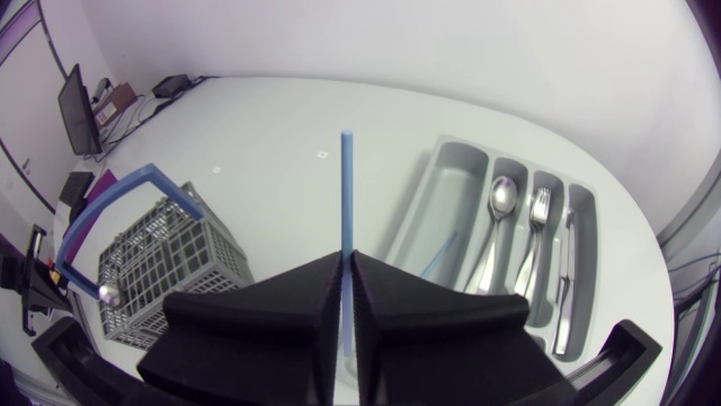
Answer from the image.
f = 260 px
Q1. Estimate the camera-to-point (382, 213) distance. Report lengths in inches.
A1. 14.6 in

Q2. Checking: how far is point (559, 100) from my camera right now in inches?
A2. 15.4 in

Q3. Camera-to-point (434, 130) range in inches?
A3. 18.5 in

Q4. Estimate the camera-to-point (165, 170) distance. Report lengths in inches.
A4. 21.1 in

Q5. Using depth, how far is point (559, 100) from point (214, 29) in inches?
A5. 41.0 in

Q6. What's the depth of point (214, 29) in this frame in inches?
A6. 26.8 in

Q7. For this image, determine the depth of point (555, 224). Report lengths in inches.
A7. 10.7 in

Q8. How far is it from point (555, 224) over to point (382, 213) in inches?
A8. 10.3 in

